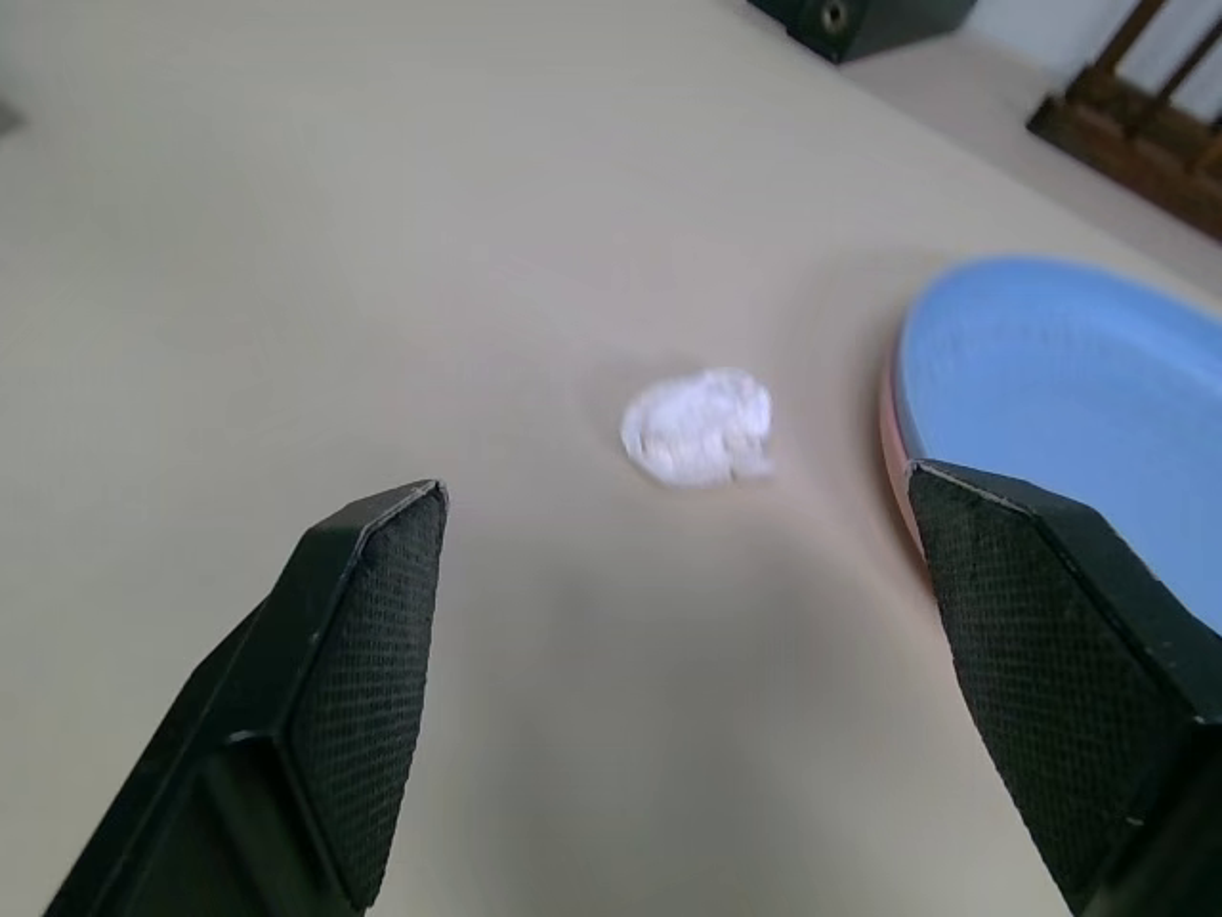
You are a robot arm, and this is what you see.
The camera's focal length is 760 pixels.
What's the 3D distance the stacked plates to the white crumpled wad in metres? roughly 0.155 m
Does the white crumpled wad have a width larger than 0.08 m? no
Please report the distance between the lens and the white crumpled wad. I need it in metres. It's roughly 0.209 m from the lens.
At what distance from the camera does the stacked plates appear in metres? About 0.267 m from the camera.
